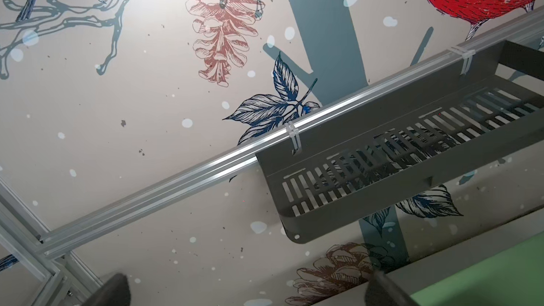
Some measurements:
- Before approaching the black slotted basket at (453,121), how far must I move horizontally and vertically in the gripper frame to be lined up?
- To line the gripper up with the black slotted basket at (453,121) in its own frame, it should move 0.309 m to the right and 0.049 m down.
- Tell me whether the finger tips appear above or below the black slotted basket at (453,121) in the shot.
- In the shot, the finger tips are below the black slotted basket at (453,121).
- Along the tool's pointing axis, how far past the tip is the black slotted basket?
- 0.273 m more.
